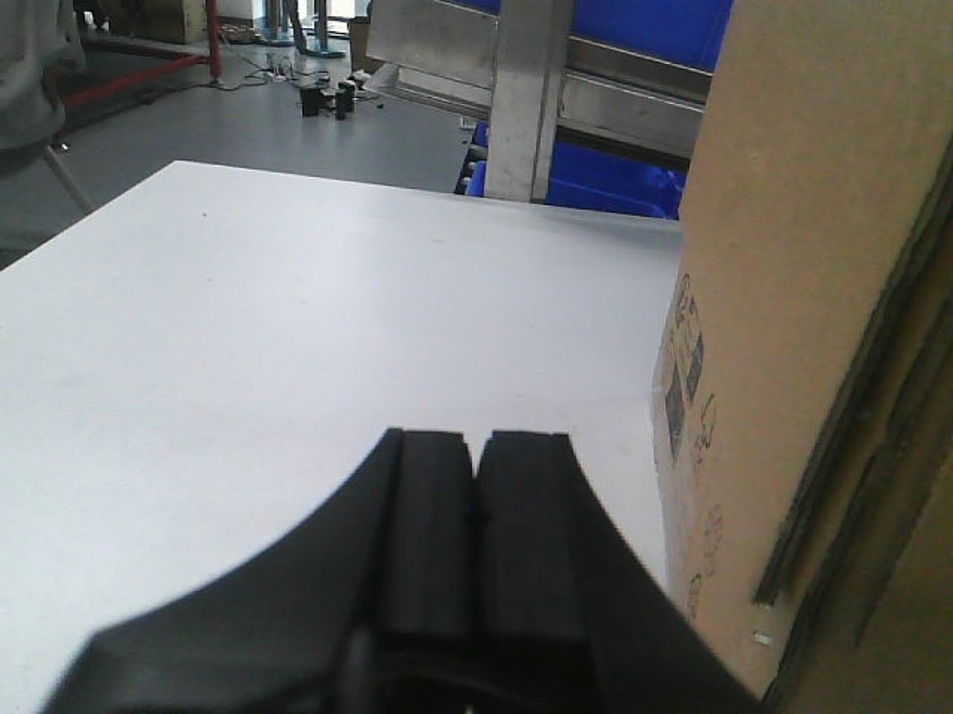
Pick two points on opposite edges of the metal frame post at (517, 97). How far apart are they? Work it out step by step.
Physical size ≈ 6.1 cm
Edge pixels: (493, 94), (555, 102)
Size in pixels = √((555 − 493)² + (102 − 94)²) = 63 px
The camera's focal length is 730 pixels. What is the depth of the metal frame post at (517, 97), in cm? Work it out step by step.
Depth = focal length × physical size / size in pixels = 730 × 6.1 / 63 = 70.7 cm
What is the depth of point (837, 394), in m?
0.153
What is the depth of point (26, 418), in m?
0.377
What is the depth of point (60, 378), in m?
0.410
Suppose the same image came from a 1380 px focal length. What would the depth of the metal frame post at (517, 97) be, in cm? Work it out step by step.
Depth = focal length × physical size / size in pixels = 1380 × 6.1 / 63 = 133.6 cm
